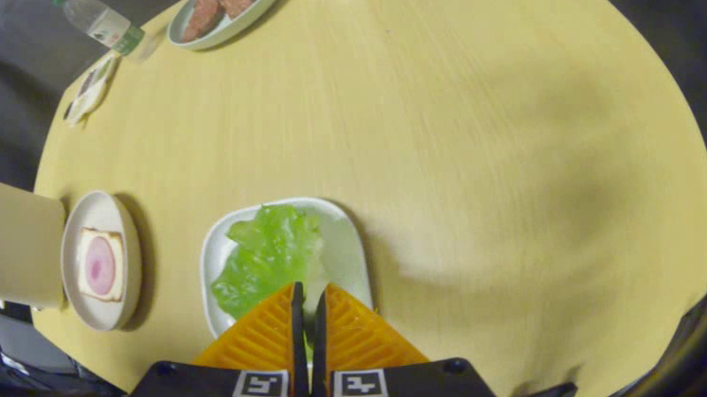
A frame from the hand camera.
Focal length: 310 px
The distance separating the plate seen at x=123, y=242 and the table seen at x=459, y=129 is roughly 0.373 m.
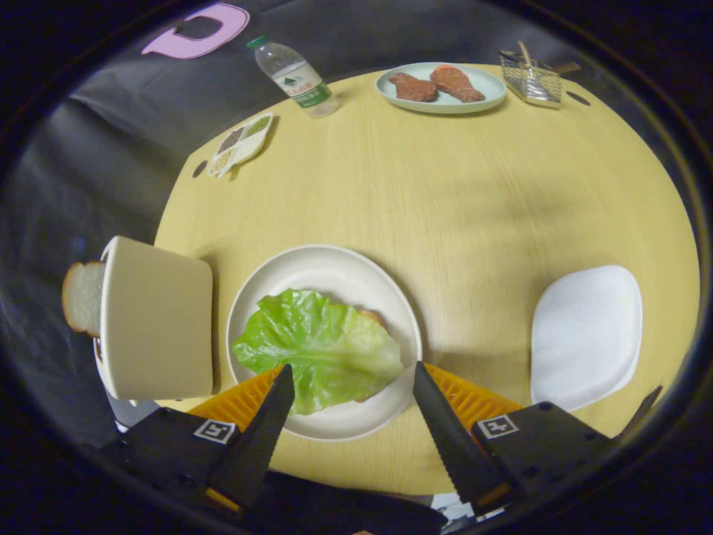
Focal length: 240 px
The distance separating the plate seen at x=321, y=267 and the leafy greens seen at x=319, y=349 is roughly 0.095 m.
